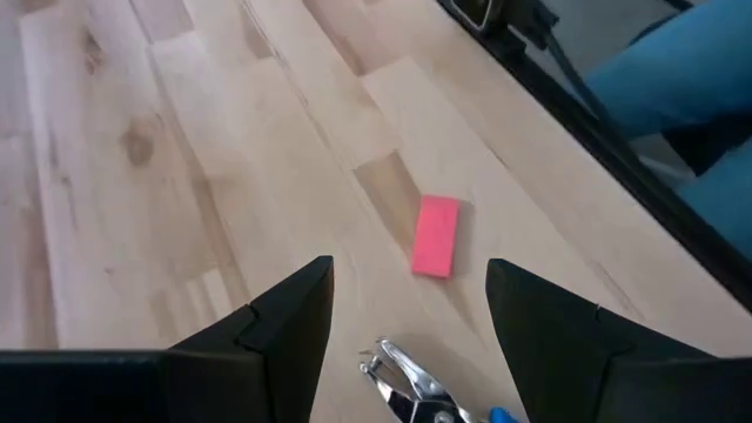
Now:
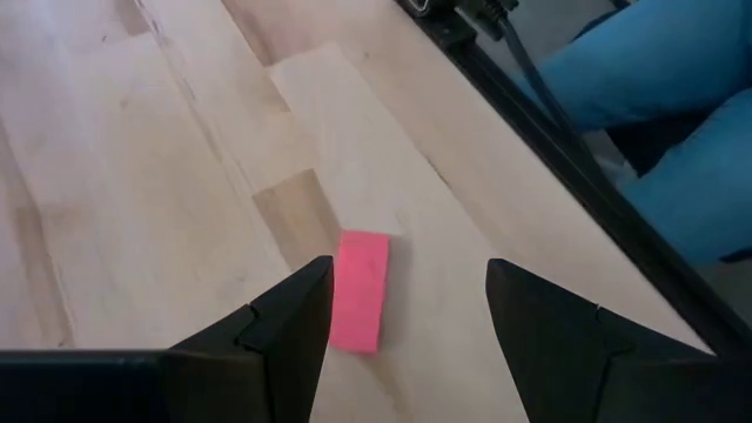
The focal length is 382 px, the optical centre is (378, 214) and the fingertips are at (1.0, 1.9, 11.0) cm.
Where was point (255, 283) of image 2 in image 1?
[358, 231]
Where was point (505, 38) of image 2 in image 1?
[549, 48]
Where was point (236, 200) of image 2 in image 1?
[341, 172]
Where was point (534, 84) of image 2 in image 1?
[576, 86]
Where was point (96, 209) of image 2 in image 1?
[246, 181]
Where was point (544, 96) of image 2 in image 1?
[587, 96]
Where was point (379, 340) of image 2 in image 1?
[451, 270]
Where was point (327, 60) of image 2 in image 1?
[405, 71]
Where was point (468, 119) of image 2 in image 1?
[520, 113]
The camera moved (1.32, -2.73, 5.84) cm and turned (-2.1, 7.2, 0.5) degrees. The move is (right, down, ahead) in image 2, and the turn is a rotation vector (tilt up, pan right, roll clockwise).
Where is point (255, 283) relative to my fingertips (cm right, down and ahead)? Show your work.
Match in image 1: (358, 231)
Lens distortion: small
Without the rotation = (358, 231) rotated by (2.1, -7.2, -0.5) degrees = (309, 218)
Shift in y = 218 - 283 = -65 px
Pixels from centre = 218 - 214 = 4 px
Depth = (focal length * move down - pixels from centre * move ahead) / shift = (382 * (-2.73) - 4 * 5.84) / (-65) = (-1042.86 - 23.36) / (-65) = -1066.22 / (-65) = 16.4 cm
Right of the camera = (x - centre x) * depth / focal length = (255 - 378) * 16.4 / 382 = -5.3 cm
Down from the camera = (y - centre y) * depth / focal length = (283 - 214) * 16.4 / 382 = 3.0 cm
Offset = (right, down, depth) - fingertips = (-5.3, 3.0, 16.4) - (1.0, 1.9, 11.0) = (-6.3, 1.1, 5.4) cm
Between the fingers? no
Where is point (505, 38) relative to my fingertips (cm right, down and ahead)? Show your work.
Match in image 1: (549, 48)
Lens distortion: small, but the shift is too small to rely on once the turn is undone
Depth ~ 19.9 cm
Right of the camera ~ 6.7 cm
Down from the camera ~ -9.3 cm
Offset = (right, down, depth) - fingertips = (6.7, -9.3, 19.9) - (1.0, 1.9, 11.0) = (5.7, -11.2, 8.9) cm
Between the fingers? no
